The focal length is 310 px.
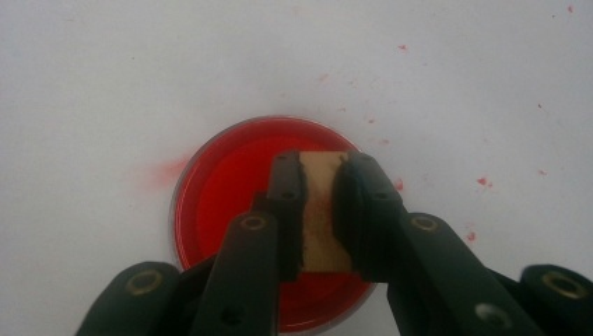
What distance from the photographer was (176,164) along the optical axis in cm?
12.4

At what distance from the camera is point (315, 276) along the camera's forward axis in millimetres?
90

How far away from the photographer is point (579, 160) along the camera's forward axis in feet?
0.476

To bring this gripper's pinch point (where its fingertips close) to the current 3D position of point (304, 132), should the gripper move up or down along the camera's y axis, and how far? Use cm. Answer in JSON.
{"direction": "up", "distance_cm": 2.0}

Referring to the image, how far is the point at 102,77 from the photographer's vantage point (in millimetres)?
132

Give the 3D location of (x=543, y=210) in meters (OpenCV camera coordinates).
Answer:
(0.111, 0.019, 0.135)

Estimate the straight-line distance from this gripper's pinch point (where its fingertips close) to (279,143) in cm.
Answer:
2.3

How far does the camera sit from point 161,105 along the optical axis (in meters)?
0.131

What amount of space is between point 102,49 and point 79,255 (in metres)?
0.089

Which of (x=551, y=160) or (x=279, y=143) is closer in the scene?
(x=279, y=143)

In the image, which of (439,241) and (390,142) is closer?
(439,241)

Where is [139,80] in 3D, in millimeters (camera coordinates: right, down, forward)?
(-69, -38, 133)

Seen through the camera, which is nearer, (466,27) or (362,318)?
(362,318)

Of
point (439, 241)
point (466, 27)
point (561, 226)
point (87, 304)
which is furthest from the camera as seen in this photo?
point (466, 27)

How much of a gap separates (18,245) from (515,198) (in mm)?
201

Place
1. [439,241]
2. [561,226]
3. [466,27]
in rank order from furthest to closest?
[466,27] → [561,226] → [439,241]

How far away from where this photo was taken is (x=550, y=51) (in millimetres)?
163

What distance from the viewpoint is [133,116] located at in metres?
0.128

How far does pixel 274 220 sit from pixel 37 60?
13.6cm

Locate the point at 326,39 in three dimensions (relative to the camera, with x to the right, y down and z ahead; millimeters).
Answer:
(15, -63, 150)

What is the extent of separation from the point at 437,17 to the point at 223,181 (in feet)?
0.467

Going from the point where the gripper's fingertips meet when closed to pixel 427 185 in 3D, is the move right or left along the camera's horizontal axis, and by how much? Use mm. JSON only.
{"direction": "right", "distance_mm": 49}

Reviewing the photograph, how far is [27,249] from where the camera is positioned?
109 millimetres

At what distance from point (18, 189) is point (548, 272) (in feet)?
0.545

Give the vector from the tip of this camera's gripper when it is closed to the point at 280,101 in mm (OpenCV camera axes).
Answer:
(-16, -36, 25)

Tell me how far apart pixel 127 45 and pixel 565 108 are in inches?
8.49

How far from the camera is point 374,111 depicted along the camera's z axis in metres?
0.141
